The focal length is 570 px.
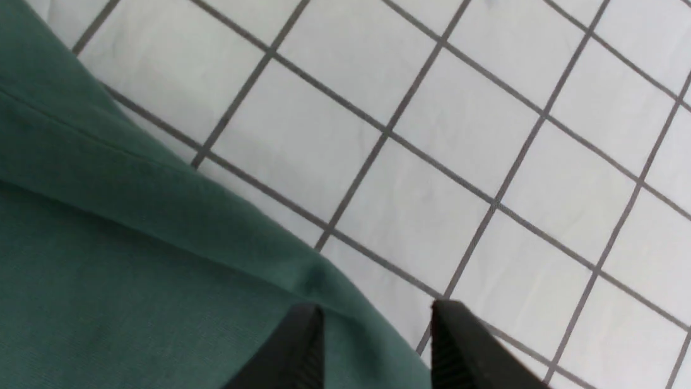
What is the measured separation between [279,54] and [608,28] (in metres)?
0.143

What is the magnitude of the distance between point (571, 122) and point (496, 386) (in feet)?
0.595

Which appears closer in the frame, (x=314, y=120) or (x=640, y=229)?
(x=314, y=120)

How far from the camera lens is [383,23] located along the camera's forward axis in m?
0.220

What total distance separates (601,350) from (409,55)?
0.471ft

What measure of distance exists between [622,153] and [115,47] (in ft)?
0.668

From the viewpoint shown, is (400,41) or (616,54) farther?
(616,54)

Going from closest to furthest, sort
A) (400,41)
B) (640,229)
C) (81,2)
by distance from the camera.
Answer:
(81,2) < (400,41) < (640,229)

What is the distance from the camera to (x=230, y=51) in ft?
0.674

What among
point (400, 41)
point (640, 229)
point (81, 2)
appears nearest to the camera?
point (81, 2)

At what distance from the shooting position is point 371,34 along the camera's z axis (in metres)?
0.218

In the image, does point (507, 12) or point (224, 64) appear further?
point (507, 12)

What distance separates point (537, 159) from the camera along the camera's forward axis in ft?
0.762

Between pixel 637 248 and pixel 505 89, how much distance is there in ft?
0.292

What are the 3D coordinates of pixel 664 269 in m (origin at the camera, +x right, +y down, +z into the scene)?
(0.137, 0.032, 0.243)

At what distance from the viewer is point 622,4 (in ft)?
0.811

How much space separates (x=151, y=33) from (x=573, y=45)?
168 mm

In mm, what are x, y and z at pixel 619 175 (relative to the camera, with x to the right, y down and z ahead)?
(116, -8, 241)

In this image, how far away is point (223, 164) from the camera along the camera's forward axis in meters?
0.203

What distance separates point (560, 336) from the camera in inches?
9.04

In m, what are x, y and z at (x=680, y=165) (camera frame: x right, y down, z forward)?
(0.147, -0.013, 0.248)

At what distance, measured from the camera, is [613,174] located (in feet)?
0.789

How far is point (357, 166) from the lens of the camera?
0.214m
